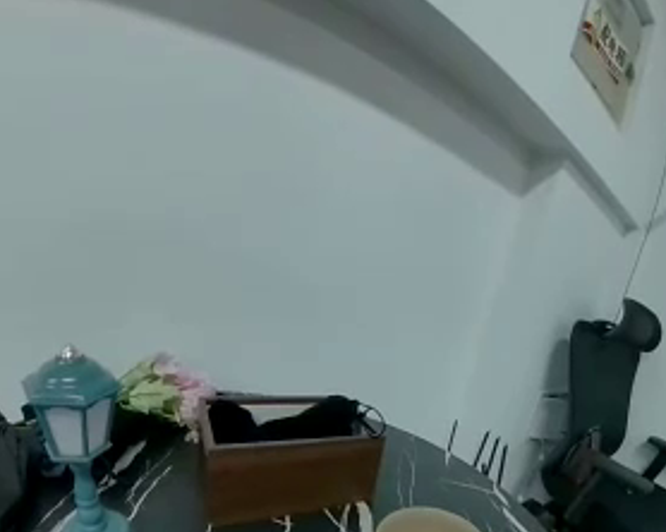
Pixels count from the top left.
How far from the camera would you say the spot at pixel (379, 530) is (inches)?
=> roughly 10.8in
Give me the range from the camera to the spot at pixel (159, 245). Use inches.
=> roughly 24.9in
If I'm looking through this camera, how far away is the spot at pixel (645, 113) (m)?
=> roughly 1.053m
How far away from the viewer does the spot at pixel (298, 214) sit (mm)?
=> roughly 735mm
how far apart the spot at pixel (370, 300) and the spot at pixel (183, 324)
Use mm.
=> roughly 386mm
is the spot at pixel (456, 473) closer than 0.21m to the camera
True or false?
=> false
